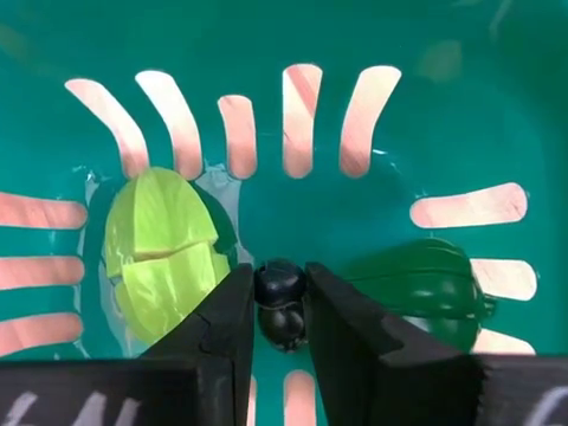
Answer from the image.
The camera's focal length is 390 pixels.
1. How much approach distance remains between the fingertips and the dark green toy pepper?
2.2 centimeters
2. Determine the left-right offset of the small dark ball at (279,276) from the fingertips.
left: 0.2 centimeters
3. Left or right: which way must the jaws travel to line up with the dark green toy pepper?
right
